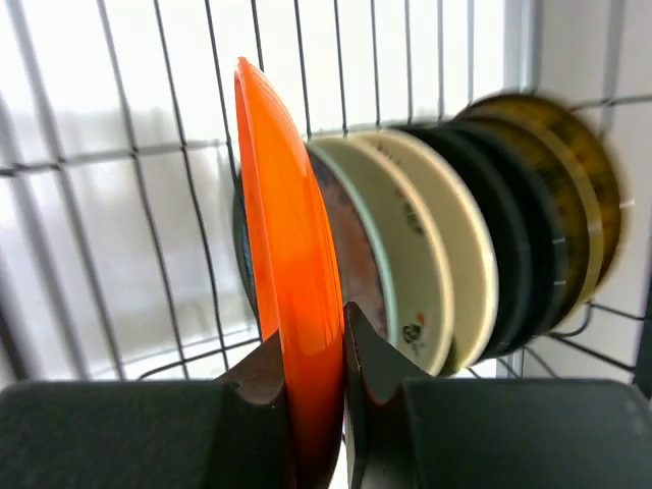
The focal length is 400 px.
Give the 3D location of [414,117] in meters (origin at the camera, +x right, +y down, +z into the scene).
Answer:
(0.061, -0.100, 0.304)

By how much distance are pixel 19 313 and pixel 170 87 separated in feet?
0.514

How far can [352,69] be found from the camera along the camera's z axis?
0.276 m

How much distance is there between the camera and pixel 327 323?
8.4 centimetres

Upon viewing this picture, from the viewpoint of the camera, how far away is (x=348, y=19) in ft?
0.876

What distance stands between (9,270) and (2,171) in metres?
0.054

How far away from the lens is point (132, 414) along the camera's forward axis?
3.2 cm

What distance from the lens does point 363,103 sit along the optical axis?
11.20 inches

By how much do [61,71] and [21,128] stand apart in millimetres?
37

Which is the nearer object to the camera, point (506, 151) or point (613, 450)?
point (613, 450)

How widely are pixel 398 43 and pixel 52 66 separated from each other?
0.216 m

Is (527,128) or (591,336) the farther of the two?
(591,336)

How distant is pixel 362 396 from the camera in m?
0.068

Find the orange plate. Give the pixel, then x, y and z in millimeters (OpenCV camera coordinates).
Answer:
(286, 204), at (-10, -9, 82)

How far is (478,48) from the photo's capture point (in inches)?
12.36

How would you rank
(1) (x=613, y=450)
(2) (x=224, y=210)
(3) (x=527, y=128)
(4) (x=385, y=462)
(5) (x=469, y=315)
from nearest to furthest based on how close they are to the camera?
(1) (x=613, y=450), (4) (x=385, y=462), (5) (x=469, y=315), (3) (x=527, y=128), (2) (x=224, y=210)

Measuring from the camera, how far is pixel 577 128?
0.712 ft

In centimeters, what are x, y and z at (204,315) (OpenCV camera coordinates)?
(-8.8, 4.5, 27.2)
